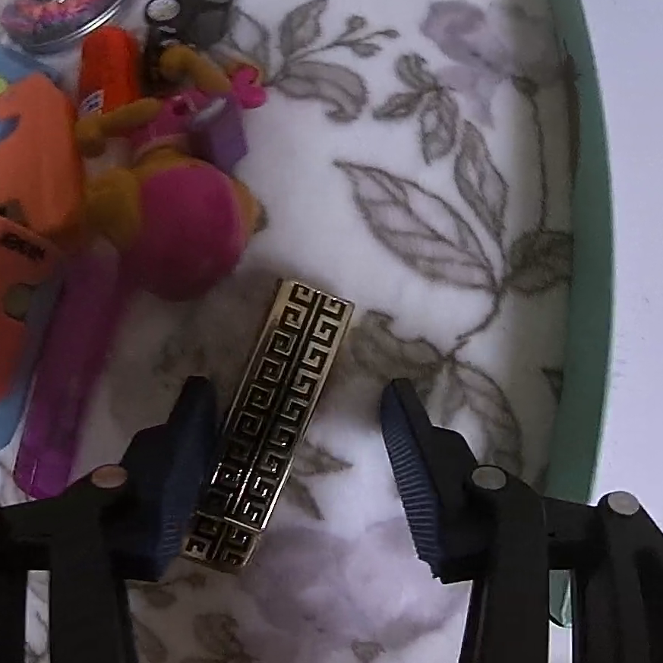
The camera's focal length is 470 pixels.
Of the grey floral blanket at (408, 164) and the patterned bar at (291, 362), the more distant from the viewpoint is the grey floral blanket.
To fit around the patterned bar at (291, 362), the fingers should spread 2 centimeters.
